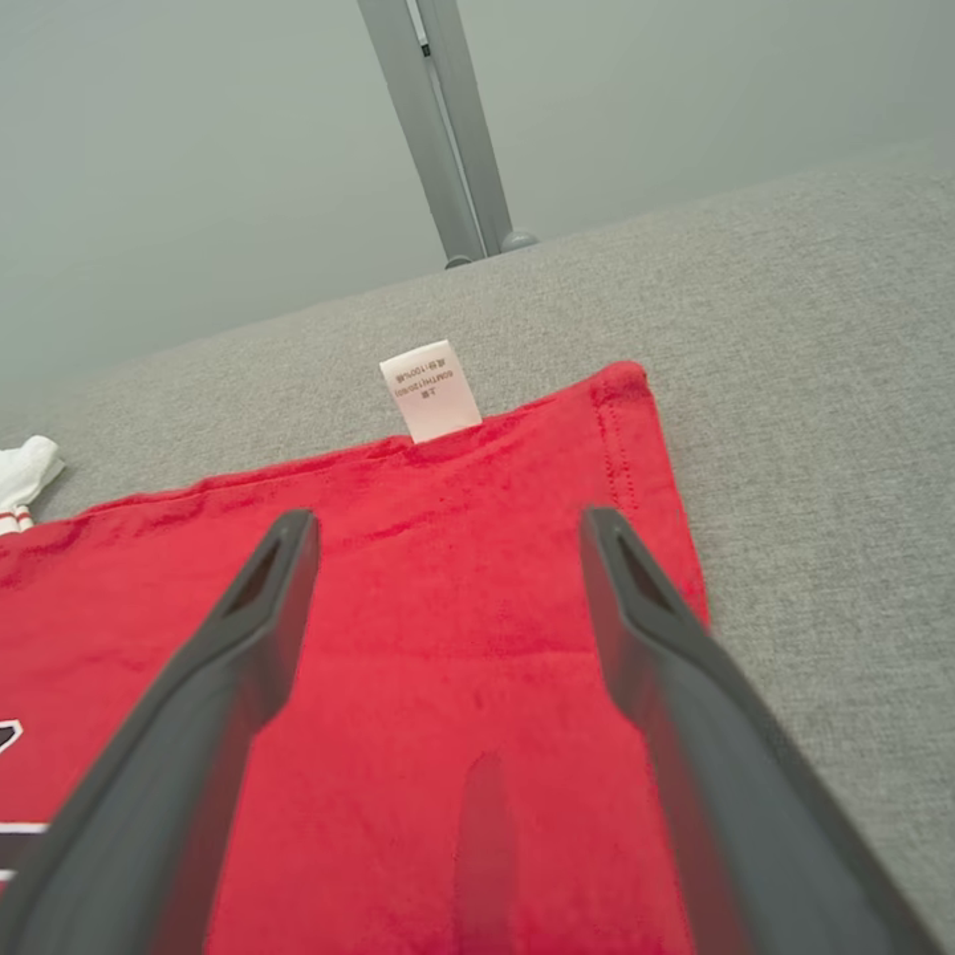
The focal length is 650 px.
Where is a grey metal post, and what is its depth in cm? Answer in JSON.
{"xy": [438, 133], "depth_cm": 55.0}
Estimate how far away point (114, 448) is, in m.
0.332
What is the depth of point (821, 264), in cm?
25.4
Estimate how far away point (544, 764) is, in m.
0.151
